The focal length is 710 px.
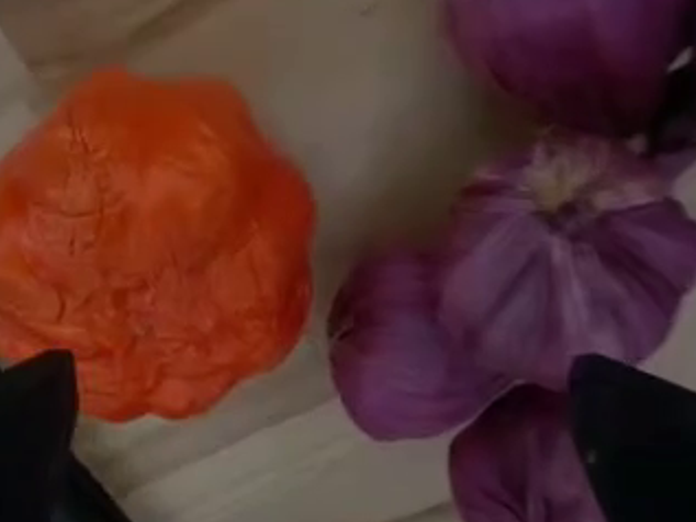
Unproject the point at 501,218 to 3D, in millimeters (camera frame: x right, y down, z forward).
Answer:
(30, -8, 144)

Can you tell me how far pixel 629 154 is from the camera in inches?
5.74

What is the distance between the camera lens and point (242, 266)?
0.447 feet

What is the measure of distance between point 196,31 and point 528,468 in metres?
0.125

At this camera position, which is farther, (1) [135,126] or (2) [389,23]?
(2) [389,23]

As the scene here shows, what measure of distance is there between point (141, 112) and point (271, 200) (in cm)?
3.0

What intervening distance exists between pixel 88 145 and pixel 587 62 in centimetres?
9.4

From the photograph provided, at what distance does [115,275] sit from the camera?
130 millimetres

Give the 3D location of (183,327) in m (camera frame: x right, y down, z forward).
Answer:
(-0.033, 0.013, 0.139)

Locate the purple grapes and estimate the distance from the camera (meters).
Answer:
(598, 152), 0.145 meters

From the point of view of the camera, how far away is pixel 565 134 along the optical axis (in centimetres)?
14.9

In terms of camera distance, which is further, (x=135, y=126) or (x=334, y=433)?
(x=334, y=433)

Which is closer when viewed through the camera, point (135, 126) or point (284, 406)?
point (135, 126)

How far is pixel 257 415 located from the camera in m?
0.211

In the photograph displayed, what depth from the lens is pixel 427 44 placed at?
0.174m

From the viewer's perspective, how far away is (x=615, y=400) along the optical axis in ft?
0.325

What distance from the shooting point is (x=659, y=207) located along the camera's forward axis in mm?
144

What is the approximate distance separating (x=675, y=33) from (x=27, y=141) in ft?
0.404

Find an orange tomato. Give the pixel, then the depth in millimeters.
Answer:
[141,240], 127 millimeters
